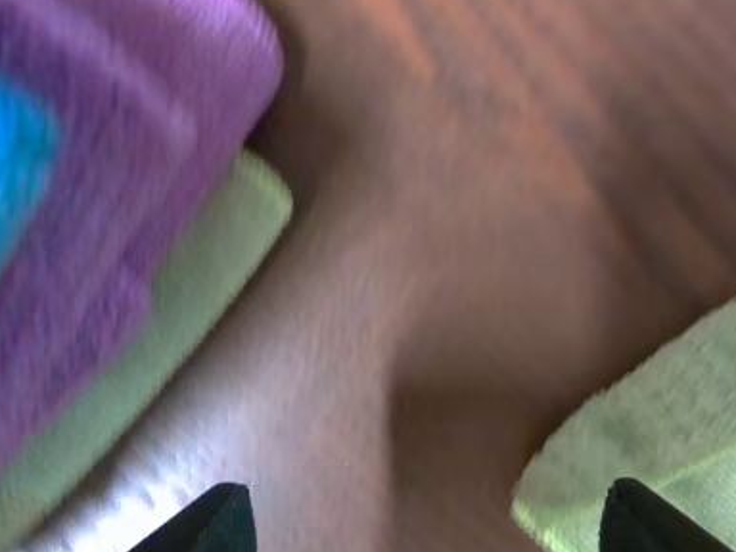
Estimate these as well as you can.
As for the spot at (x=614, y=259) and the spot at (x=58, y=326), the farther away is the spot at (x=614, y=259).
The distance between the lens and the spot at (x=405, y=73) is 166 mm.
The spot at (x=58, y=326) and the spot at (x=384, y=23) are 112 mm apart.
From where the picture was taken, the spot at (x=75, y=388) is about 123 mm away.
